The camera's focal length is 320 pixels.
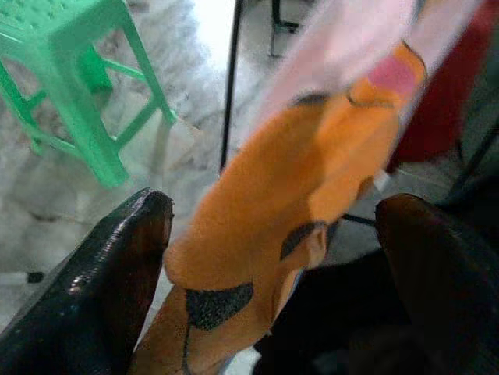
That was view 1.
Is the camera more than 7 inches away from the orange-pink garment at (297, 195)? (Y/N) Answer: N.
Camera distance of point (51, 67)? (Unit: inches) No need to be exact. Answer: Roughly 25 inches.
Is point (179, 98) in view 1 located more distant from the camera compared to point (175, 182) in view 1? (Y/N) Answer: Y.
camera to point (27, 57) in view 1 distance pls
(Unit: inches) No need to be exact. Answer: Roughly 23 inches.
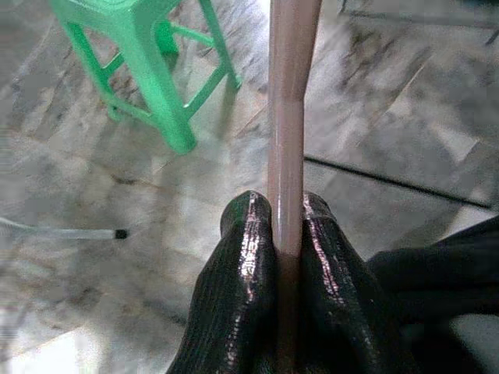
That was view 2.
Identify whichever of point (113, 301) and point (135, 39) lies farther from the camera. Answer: Point (113, 301).
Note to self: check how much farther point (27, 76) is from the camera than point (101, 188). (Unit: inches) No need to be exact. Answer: Roughly 7 inches.
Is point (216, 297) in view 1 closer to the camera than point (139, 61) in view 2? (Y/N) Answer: Y.
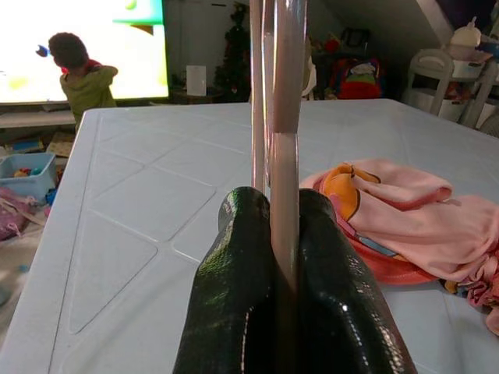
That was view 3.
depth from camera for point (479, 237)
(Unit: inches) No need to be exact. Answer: Roughly 10 inches.
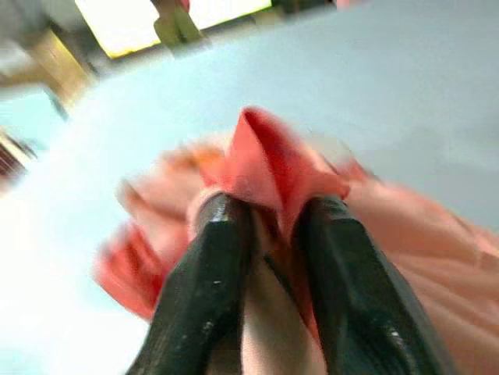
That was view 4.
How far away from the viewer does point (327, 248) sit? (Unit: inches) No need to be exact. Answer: Roughly 3 inches.
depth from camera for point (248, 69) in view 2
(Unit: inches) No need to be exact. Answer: Roughly 41 inches.
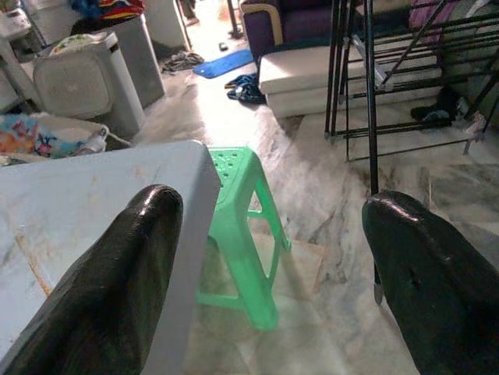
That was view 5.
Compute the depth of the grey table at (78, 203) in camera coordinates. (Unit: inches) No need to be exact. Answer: Roughly 10 inches.
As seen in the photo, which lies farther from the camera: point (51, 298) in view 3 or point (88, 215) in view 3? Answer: Point (88, 215) in view 3.
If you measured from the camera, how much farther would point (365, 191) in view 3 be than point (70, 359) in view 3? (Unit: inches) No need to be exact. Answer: Roughly 4 inches.
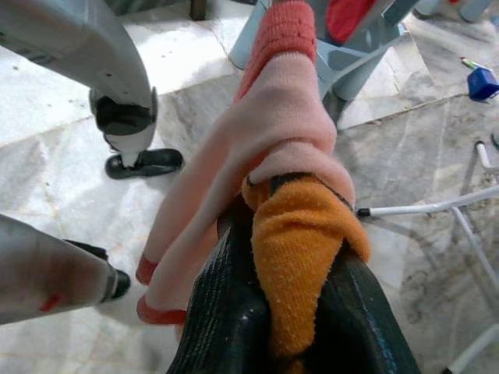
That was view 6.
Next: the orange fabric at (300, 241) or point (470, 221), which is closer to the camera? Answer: The orange fabric at (300, 241).
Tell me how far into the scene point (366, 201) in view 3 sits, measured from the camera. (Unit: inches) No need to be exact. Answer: Roughly 11 inches.
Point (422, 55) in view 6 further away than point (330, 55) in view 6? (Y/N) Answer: Y.
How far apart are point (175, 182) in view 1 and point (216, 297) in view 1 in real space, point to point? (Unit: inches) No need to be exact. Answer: Roughly 34 inches.
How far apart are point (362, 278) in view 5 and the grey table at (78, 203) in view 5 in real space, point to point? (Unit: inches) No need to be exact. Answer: Roughly 33 inches.
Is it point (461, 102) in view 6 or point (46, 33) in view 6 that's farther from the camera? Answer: Point (461, 102) in view 6.
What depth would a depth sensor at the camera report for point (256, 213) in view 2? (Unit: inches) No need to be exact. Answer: Roughly 3 inches.
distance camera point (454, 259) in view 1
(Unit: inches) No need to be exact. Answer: Roughly 3 inches.
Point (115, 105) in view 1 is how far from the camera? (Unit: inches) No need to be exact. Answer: Roughly 42 inches.
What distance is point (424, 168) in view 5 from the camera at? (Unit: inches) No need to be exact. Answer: Roughly 47 inches.
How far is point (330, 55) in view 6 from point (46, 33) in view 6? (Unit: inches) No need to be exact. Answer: Roughly 23 inches.
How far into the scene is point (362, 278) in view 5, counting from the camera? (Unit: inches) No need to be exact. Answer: Roughly 36 inches.
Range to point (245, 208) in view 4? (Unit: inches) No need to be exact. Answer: Roughly 3 inches.
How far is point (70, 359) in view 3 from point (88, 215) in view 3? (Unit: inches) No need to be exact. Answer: Roughly 6 inches.
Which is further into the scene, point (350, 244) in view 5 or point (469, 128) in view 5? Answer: Point (469, 128) in view 5.
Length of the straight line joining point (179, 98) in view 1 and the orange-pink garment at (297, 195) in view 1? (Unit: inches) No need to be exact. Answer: Roughly 43 inches.
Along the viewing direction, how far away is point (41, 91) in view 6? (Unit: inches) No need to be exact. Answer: Roughly 32 inches.
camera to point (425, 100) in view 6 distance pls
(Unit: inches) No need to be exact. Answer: Roughly 43 inches.
